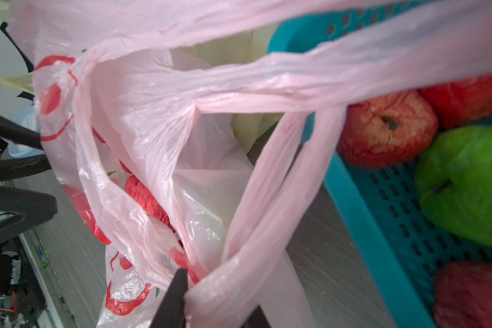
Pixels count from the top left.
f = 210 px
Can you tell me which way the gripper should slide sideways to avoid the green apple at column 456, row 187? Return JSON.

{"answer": "left"}

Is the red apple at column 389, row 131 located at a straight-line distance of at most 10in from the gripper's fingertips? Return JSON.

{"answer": true}

